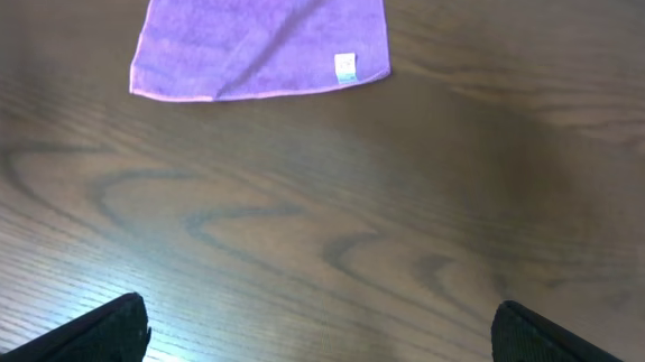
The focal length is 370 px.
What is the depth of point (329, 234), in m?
0.36
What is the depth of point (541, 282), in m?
0.36
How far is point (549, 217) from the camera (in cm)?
37.9
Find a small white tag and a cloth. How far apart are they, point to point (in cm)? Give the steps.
Small white tag: at (344, 57), depth ≈ 39.2 cm
Cloth: at (232, 46), depth ≈ 38.4 cm
Gap across the image ≈ 12.0 cm
Depth gap = 39.2 - 38.4 = 0.8 cm
Total distance = √(gap across the image² + depth gap²) = √(12.0² + 0.8²) = 12.0 cm
